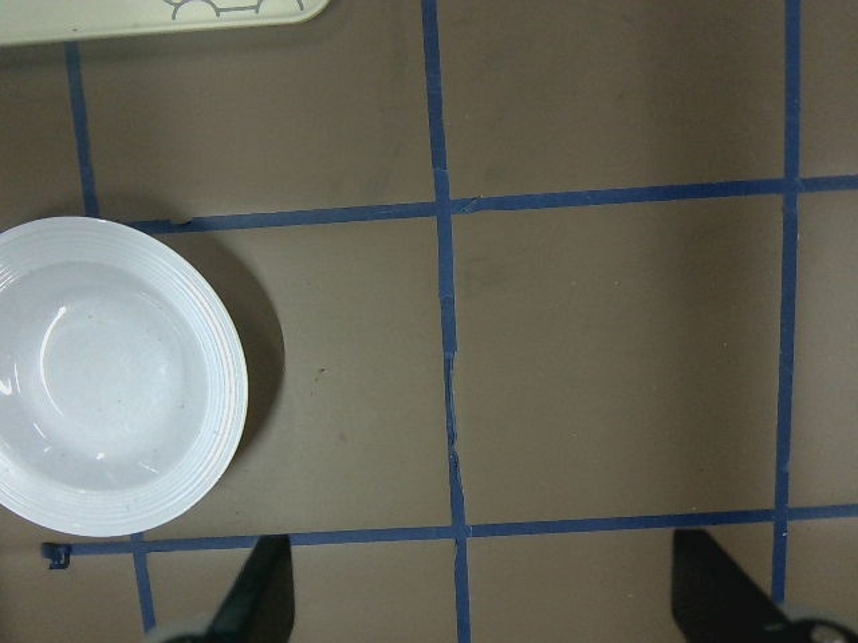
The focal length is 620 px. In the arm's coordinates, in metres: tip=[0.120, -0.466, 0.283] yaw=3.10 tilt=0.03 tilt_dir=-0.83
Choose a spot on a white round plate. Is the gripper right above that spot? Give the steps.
White round plate: pixel (107, 375)
Going straight down, the gripper lands at: (458, 365)
Gap right in the image ≈ -0.254 m
Gap up in the image ≈ -0.003 m
Image right, in the arm's axes = (cos(yaw), sin(yaw)) = (cos(3.10), sin(3.10)) = (-0.999, 0.042)
Image up, in the arm's axes = (-sin(yaw), cos(yaw)) = (-0.042, -0.999)
Move = gap right × image right + gap up × image up = -0.254 × (-0.999, 0.042) + (-0.003) × (-0.042, -0.999) = (0.254, -0.008) m
New position = tip + move = (0.120, -0.466) + (0.254, -0.008) = (0.374, -0.474) m
Length of the move = √(0.254² + (-0.008)²) = 0.254 m
Lined up (within 0.02 m)? 0.254 ≥ 0.02, so no
